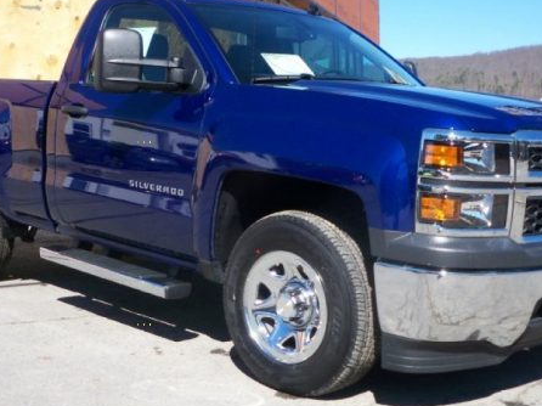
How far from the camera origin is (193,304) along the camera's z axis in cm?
588

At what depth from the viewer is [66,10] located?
478 inches

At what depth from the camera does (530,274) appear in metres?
3.56

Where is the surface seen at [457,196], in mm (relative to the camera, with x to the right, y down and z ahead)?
(767, -27, 3468)

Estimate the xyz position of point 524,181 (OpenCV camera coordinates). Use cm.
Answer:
(107, -9, 355)

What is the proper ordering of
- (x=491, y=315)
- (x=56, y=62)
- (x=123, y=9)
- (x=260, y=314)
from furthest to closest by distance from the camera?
(x=56, y=62)
(x=123, y=9)
(x=260, y=314)
(x=491, y=315)

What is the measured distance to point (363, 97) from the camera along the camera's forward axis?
12.5 feet

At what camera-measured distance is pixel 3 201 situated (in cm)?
587

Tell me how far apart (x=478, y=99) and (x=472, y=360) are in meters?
1.28

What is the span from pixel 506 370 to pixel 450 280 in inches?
52.3

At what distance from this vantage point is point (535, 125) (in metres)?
3.65

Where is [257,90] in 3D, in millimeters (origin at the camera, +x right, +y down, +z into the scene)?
(-69, -553, 4157)

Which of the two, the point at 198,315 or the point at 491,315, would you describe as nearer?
the point at 491,315

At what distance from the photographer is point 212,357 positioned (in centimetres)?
464

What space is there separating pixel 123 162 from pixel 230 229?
81cm

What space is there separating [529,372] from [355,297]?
1367 mm

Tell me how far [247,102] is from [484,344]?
5.24 ft

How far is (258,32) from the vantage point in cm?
488

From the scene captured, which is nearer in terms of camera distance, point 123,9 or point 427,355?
point 427,355

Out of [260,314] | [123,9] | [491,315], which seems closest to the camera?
[491,315]

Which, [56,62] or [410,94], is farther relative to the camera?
[56,62]

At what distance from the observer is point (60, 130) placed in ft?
17.2

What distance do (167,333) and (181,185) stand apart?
1134 millimetres
